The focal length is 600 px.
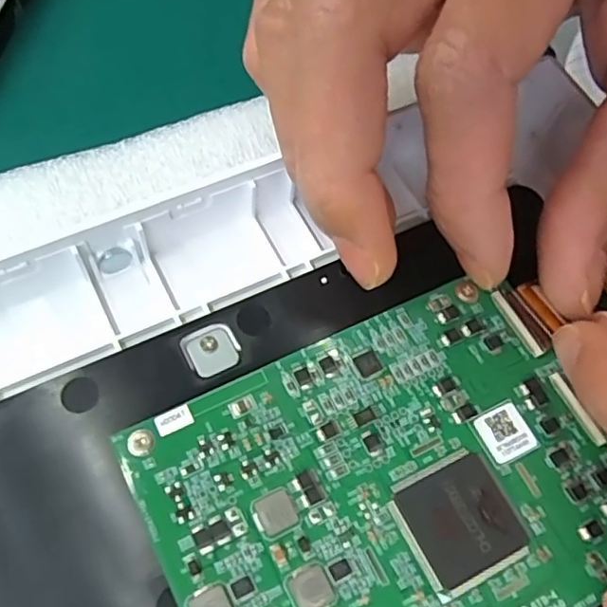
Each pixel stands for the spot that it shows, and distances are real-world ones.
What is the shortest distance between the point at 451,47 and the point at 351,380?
6.5 centimetres

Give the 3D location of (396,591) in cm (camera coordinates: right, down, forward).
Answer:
(1.7, 5.4, 10.8)

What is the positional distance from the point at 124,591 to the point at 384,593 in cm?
4.8

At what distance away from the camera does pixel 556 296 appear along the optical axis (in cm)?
13.2

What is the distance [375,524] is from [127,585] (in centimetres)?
4.8

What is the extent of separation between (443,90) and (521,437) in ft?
0.230

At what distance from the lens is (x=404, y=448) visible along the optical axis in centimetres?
12.1

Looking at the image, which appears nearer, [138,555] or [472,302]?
[138,555]

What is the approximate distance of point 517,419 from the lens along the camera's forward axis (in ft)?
0.414

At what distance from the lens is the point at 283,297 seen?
0.139 m

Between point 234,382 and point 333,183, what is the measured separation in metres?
0.045

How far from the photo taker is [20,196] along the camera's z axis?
152mm

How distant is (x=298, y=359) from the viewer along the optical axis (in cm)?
12.7

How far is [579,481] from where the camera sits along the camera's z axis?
12.2 centimetres

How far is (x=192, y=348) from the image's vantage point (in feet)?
0.435

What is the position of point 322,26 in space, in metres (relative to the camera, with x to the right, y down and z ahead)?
(0.003, -0.048, 0.109)

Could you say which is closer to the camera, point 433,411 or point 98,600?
point 98,600

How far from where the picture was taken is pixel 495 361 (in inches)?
5.18

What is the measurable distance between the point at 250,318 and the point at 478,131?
0.197 ft

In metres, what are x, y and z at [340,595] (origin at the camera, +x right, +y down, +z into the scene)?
(0.007, 0.054, 0.107)

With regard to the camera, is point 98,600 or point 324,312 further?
point 324,312
